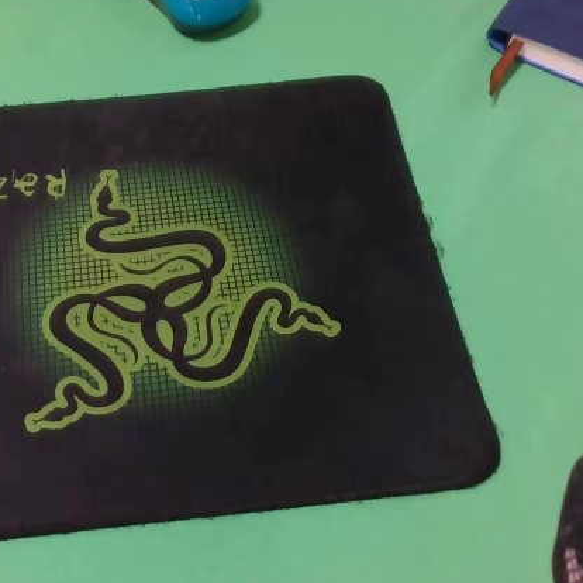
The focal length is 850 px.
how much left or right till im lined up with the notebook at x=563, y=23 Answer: right 0.208 meters
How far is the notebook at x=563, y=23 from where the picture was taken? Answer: 0.464 meters
